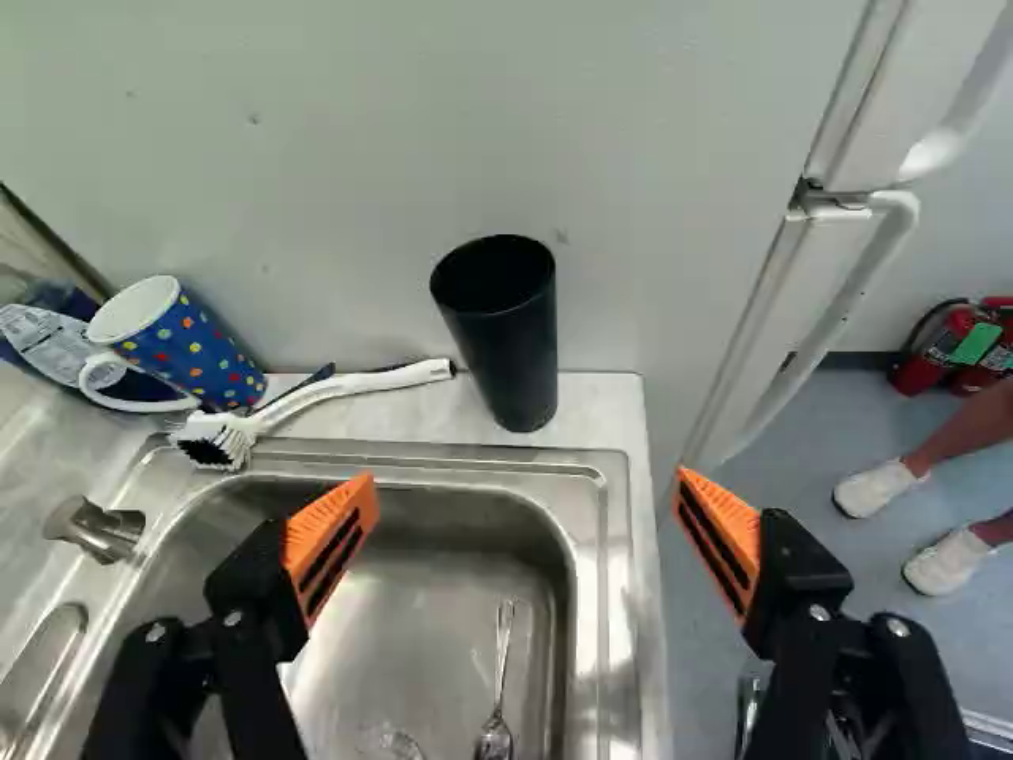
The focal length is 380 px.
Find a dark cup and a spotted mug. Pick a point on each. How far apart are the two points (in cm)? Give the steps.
Dark cup: at (502, 341), depth ≈ 26.3 cm
Spotted mug: at (190, 350), depth ≈ 36.7 cm
Gap across the image ≈ 31.1 cm
Depth gap = 36.7 − 26.3 = 10.4 cm
Total distance = √(gap across the image² + depth gap²) = √(31.1² + 10.4²) = 32.8 cm
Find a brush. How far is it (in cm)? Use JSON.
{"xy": [330, 388], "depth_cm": 42.6}
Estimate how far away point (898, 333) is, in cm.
123.8
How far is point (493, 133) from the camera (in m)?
0.239
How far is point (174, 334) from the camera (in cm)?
35.1
